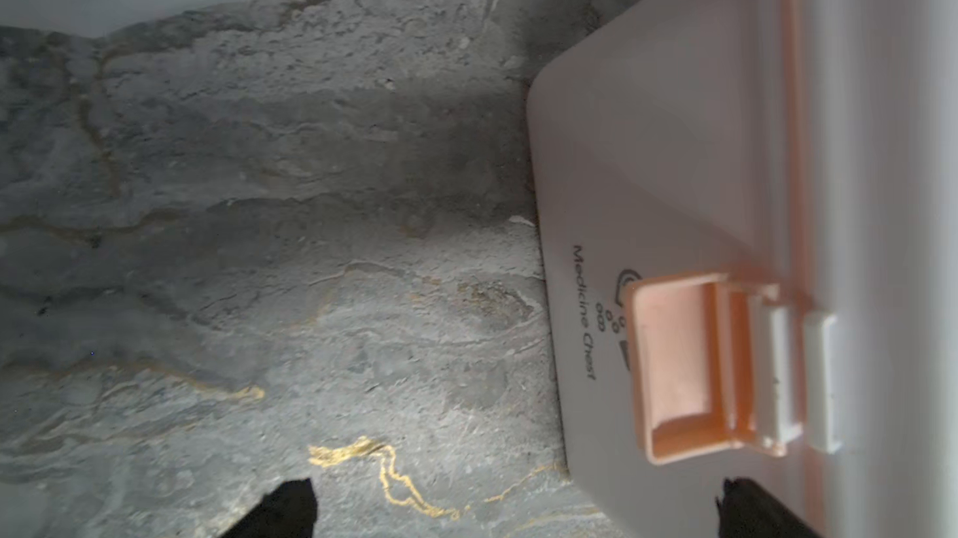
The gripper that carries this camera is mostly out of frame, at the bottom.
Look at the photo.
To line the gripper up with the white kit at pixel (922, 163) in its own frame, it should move 8 centimeters to the right and 7 centimeters up.
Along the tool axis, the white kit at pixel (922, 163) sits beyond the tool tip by 2 centimeters.
